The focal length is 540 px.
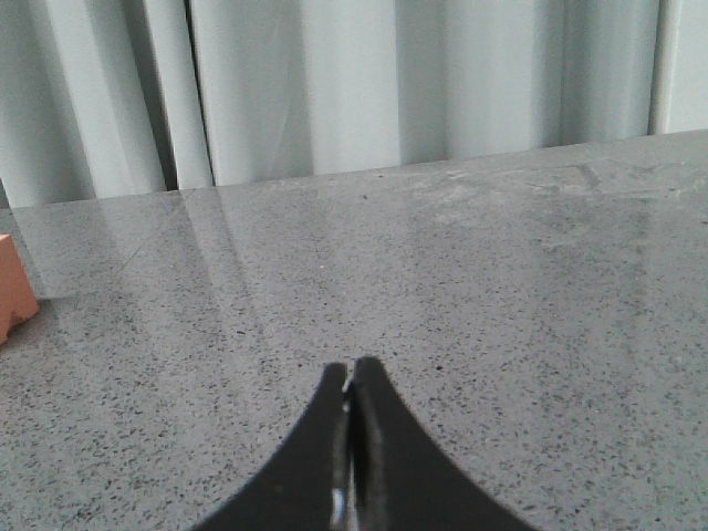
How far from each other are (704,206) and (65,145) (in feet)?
2.278

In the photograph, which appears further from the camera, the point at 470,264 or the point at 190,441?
the point at 470,264

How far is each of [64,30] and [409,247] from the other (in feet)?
1.543

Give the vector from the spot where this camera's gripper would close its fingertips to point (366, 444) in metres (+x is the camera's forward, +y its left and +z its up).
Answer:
(-0.030, 0.000, 0.002)

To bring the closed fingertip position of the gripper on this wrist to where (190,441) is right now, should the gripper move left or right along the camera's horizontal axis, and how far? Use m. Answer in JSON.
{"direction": "left", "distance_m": 0.076}

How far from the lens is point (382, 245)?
44.3 centimetres

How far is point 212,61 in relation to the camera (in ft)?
2.011

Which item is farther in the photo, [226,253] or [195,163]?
[195,163]

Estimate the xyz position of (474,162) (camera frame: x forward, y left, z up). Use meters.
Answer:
(0.643, -0.146, 0.107)

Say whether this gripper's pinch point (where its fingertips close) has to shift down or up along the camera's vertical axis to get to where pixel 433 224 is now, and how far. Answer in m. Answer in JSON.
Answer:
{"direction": "up", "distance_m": 0.057}

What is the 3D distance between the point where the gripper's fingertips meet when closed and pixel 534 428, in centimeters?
14.8

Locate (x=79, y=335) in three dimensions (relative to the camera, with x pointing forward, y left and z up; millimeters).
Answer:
(359, 177, -54)

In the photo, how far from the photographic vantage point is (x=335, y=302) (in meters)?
0.360

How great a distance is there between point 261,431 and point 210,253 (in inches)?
9.63

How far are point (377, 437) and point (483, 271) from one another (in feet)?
1.015

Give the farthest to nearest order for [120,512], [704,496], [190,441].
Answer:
1. [190,441]
2. [120,512]
3. [704,496]

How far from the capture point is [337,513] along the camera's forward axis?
6.5 centimetres

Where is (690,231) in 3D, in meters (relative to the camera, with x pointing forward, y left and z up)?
(0.398, -0.246, 0.015)

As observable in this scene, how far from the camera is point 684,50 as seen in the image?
60.3 centimetres

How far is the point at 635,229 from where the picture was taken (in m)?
0.413

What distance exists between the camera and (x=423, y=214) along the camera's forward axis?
19.63 inches

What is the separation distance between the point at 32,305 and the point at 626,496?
384mm

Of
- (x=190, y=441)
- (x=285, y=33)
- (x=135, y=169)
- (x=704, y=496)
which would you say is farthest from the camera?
(x=135, y=169)

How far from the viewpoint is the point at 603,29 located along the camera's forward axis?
2.014 feet

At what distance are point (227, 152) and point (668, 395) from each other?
21.19 inches

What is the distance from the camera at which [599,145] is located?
645 mm
